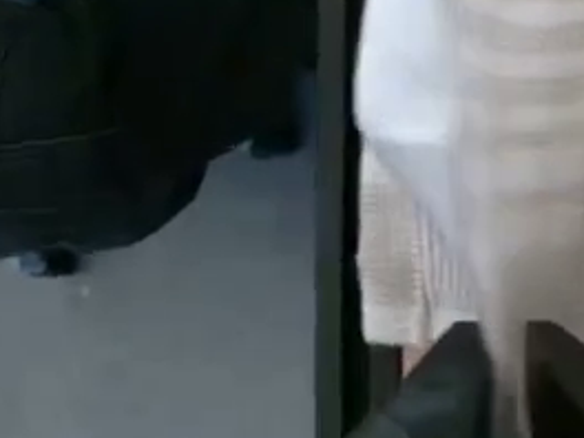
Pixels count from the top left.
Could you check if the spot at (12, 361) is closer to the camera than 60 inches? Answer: Yes.
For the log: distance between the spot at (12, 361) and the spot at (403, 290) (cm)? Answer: ~98.2 centimeters.
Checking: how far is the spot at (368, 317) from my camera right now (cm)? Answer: ~13.9 centimeters.
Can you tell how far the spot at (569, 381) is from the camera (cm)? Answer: ~7.7 centimeters.
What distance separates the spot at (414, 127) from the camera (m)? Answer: ~0.122 meters.
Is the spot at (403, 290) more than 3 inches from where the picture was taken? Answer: Yes.
